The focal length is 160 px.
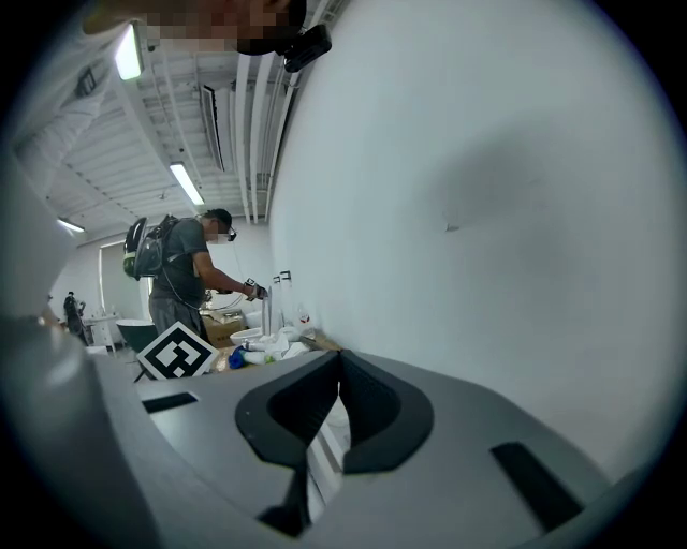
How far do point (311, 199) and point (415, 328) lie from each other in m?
0.79

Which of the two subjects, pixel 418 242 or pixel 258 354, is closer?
pixel 418 242

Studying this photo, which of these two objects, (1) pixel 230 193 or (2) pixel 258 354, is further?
(1) pixel 230 193

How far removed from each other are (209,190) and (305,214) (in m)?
2.61

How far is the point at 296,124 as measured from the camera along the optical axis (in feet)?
3.17

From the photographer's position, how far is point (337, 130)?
1.678ft

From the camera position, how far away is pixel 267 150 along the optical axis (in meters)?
1.49

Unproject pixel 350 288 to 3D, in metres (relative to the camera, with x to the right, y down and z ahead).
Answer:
(0.026, 0.059, 0.603)

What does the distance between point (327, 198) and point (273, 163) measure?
1.52 metres

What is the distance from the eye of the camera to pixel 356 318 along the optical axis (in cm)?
58.8

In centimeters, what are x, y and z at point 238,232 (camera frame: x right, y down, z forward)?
(-227.5, -89.4, 312.3)

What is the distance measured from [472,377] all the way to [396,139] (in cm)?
53.5

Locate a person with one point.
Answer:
(188, 278)

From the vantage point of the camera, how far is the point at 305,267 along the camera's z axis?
111.1cm

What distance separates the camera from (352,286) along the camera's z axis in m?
0.58

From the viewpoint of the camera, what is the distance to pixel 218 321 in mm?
2174

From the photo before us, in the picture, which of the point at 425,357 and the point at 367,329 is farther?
the point at 367,329

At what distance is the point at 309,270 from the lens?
3.360 feet
